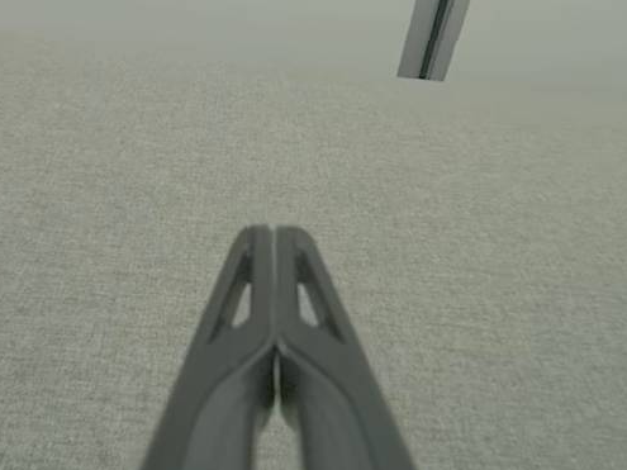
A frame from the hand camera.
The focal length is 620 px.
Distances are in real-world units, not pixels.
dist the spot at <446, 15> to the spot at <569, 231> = 54 cm
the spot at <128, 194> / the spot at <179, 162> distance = 4 cm
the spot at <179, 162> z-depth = 32 cm
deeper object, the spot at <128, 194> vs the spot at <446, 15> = the spot at <446, 15>
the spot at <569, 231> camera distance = 32 cm
